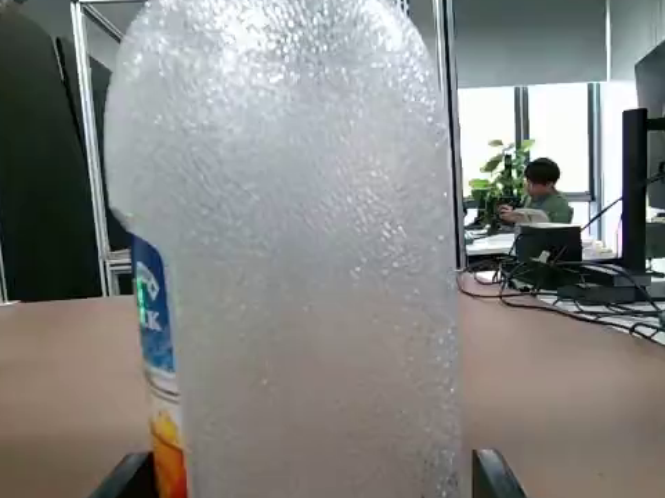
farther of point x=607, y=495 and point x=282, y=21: point x=607, y=495
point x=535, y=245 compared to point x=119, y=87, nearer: point x=119, y=87
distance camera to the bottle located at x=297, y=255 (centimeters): 10.9
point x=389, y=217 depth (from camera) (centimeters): 11.4
